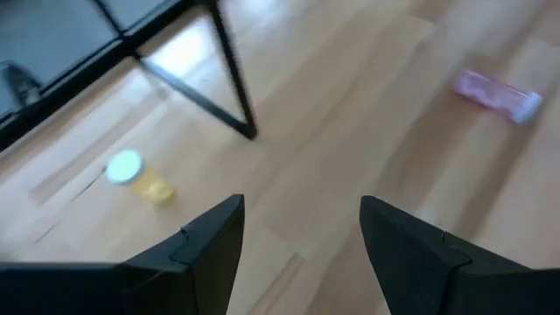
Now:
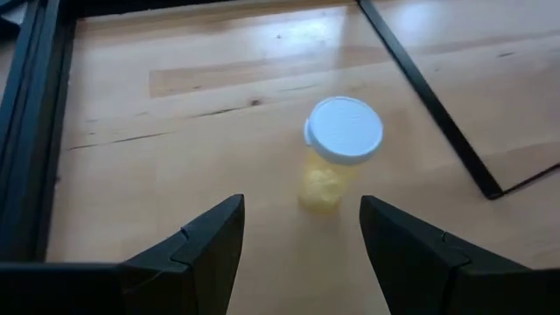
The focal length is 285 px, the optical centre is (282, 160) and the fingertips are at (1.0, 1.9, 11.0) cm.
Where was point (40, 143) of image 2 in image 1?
out of view
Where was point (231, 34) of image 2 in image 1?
[69, 134]
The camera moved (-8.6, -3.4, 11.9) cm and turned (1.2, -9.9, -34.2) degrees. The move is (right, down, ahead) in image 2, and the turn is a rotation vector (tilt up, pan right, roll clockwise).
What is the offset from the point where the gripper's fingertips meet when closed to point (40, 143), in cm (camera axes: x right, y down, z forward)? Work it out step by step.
Same point in image 1: out of view, so can't triangulate
Estimated depth ≈ 15.3 cm
Right of the camera ≈ -13.2 cm
Down from the camera ≈ -0.9 cm
Offset = (right, down, depth) - fingertips = (-13.2, -0.9, 15.3) - (1.0, 1.9, 11.0) = (-14.2, -2.8, 4.3) cm
Between the fingers? no
